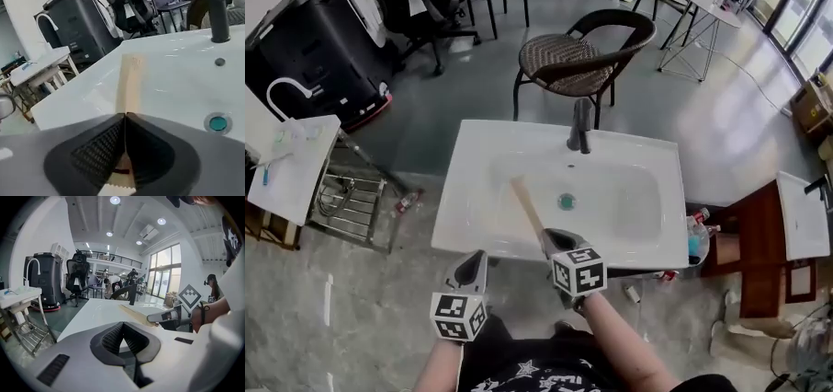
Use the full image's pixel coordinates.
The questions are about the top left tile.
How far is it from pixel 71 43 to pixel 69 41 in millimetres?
47

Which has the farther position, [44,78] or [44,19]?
[44,19]

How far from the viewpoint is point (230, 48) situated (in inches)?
7.73

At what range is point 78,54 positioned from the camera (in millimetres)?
1454

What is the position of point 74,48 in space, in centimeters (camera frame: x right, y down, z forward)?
(-59.1, -55.7, 141.3)

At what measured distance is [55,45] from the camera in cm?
162.1

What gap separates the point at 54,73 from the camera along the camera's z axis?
3.164ft

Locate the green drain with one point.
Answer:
[218, 122]

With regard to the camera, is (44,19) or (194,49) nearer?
(194,49)

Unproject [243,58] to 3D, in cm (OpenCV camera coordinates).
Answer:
(21.6, -5.2, 16.9)

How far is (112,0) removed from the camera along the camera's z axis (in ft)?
3.682

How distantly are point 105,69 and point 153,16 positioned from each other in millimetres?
1282

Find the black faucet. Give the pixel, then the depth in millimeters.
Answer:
(217, 9), 182 millimeters

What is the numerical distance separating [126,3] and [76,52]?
2.704ft

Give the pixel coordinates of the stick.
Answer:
(131,79)

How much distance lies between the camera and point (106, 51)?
1430mm

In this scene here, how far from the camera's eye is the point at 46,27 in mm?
1476

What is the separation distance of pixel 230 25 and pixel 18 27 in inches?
73.42

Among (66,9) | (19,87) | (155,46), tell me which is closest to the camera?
(155,46)

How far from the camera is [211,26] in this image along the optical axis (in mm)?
221
